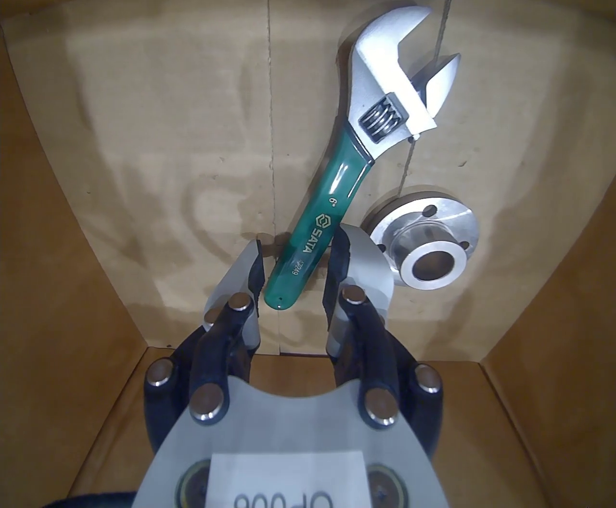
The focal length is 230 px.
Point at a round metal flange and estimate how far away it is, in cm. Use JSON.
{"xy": [426, 235], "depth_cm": 10.5}
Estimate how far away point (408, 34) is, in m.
0.076
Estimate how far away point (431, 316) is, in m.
0.160
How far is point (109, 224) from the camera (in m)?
0.131
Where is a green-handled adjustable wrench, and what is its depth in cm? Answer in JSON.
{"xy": [392, 108], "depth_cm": 8.5}
